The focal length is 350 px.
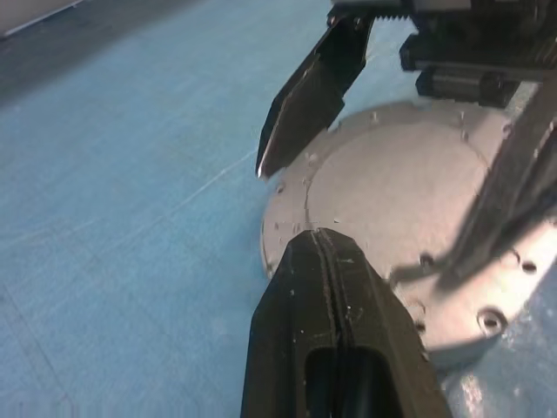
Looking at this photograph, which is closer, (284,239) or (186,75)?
(284,239)

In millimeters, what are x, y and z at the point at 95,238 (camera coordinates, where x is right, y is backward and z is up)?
(-96, -181, -13)

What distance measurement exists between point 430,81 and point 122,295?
0.160m

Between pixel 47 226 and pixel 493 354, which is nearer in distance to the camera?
pixel 493 354

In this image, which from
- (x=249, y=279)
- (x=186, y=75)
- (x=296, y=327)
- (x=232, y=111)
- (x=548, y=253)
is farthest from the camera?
(x=186, y=75)

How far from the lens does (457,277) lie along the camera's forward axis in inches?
3.61

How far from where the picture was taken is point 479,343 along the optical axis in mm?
86

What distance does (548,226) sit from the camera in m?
0.088

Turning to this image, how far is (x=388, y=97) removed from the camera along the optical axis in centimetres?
21.1

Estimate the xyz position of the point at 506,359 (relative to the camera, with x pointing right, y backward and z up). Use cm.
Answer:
(7.6, -11.2, -4.8)

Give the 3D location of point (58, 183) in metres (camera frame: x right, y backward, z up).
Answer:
(-0.138, -0.216, 0.019)

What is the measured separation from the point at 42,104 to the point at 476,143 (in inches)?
12.85

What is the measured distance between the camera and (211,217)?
0.175 metres

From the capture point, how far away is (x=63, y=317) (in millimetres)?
153

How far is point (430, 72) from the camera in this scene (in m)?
0.132

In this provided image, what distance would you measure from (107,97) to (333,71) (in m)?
0.216

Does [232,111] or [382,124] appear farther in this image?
[232,111]

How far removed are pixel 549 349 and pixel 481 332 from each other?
50 millimetres

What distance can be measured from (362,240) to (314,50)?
0.076 meters

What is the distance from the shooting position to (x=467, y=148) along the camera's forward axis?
109 millimetres

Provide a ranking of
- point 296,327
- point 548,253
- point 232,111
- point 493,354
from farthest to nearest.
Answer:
point 232,111
point 493,354
point 548,253
point 296,327

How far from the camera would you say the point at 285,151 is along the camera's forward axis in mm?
132
